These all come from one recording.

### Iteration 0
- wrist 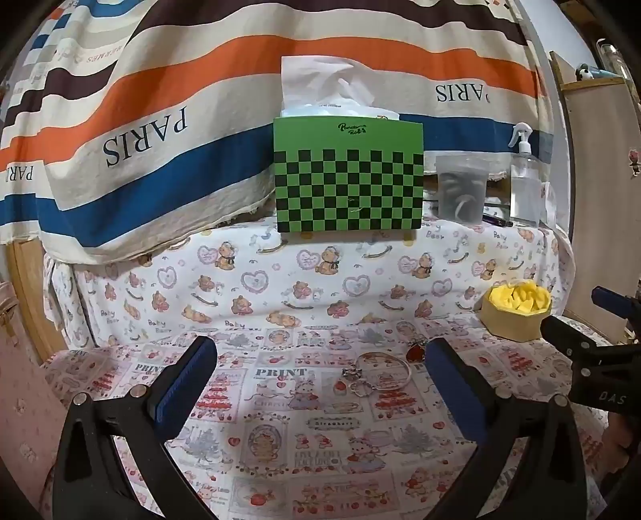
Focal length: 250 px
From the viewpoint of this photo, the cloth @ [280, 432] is 6.7 inches away.
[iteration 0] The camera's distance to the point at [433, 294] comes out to 13.2 inches.
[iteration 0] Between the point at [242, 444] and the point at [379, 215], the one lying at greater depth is the point at [379, 215].

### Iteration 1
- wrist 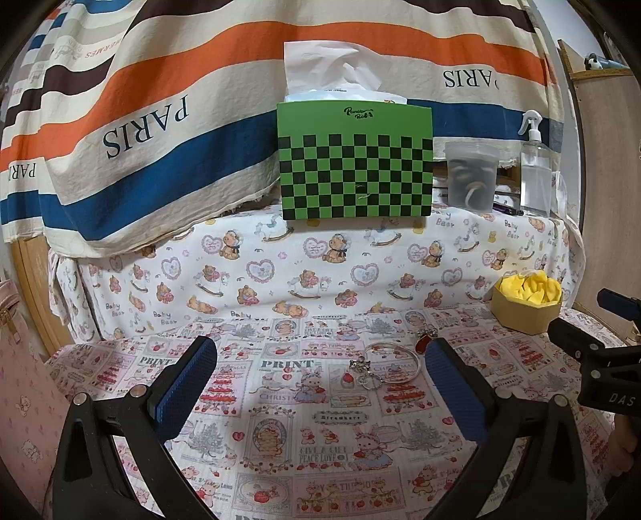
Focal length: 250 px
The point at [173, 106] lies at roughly 8.4 inches from the camera.
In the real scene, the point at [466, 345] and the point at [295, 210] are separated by 9.9 inches, point to point.

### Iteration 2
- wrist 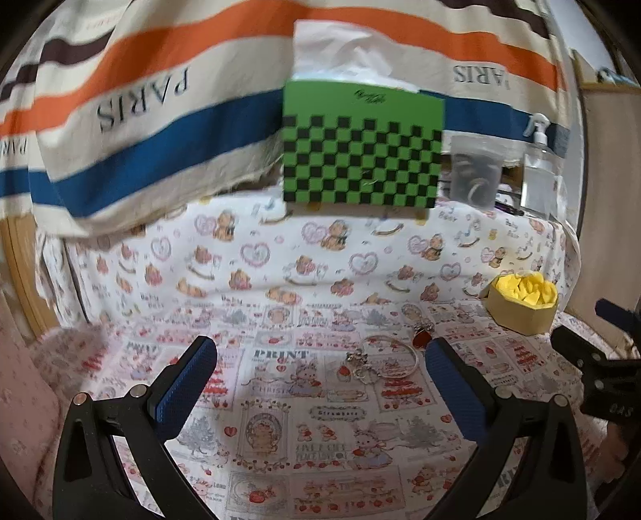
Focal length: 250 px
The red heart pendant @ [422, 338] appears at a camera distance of 10.0 inches.
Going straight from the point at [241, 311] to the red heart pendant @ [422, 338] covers 8.9 inches.
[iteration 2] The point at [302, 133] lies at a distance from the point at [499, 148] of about 11.1 inches.
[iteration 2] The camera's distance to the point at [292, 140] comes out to 8.6 inches.
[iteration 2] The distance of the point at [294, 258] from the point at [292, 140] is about 5.3 inches.
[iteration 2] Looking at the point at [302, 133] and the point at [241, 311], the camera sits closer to the point at [302, 133].
